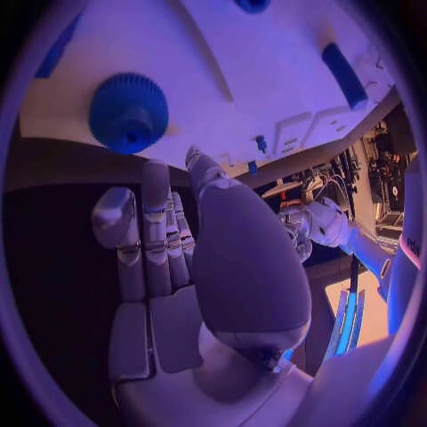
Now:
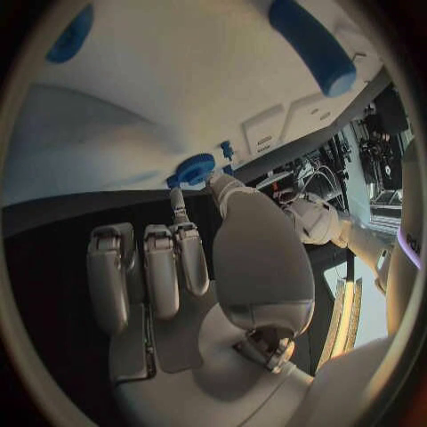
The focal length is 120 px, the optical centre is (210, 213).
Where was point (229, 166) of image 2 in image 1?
[254, 162]
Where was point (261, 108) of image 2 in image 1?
[295, 112]
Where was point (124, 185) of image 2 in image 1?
[163, 158]
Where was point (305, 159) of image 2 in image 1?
[315, 171]
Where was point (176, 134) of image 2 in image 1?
[230, 117]
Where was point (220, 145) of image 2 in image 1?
[255, 138]
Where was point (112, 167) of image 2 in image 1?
[165, 132]
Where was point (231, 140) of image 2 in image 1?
[266, 135]
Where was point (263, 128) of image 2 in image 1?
[293, 130]
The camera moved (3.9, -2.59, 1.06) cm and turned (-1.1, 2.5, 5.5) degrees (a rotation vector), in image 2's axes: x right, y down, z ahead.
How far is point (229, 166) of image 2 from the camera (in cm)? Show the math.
Same point in image 1: (254, 162)
Lens distortion: too large to triangulate
Estimated depth ~ 23.8 cm
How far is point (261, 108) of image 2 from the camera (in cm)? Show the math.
Same point in image 1: (295, 112)
Lens distortion: too large to triangulate
Estimated depth ~ 10.0 cm
